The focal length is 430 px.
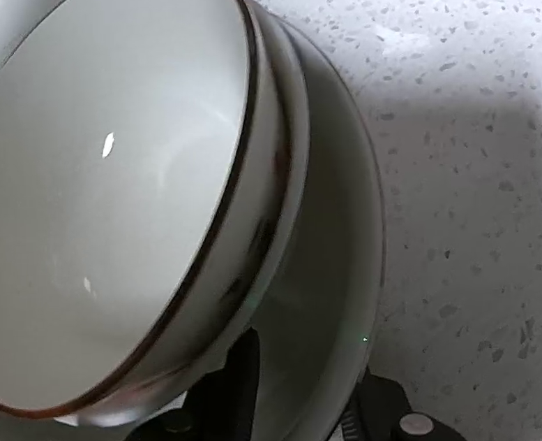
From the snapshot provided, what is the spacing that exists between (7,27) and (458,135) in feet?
1.15

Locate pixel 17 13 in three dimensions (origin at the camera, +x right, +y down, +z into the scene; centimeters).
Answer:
(-21.0, -17.1, 27.9)

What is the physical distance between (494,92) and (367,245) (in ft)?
0.24

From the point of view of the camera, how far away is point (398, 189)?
0.403 ft

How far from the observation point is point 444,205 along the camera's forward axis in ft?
0.38

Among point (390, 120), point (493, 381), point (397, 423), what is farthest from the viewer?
point (390, 120)

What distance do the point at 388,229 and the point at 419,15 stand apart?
79 mm

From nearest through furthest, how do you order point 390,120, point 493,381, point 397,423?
point 397,423 → point 493,381 → point 390,120

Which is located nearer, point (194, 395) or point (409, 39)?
point (194, 395)

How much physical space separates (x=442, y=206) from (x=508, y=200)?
2.0 centimetres

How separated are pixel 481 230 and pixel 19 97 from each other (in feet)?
0.46

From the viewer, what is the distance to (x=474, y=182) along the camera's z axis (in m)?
0.11

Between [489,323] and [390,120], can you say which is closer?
[489,323]

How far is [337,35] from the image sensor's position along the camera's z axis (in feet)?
0.48

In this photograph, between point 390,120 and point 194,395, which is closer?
point 194,395

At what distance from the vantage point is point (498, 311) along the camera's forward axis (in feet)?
0.34

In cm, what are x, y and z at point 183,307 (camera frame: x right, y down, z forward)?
(-1.4, 1.4, 6.6)

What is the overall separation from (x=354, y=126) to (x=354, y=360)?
0.05 meters

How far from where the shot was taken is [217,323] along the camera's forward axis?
0.07 metres

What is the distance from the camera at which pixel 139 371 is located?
6.8cm

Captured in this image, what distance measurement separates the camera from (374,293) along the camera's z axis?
85 mm

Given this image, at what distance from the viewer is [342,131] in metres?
0.09

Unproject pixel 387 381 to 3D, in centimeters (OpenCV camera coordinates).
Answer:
(2.7, 3.7, 9.2)
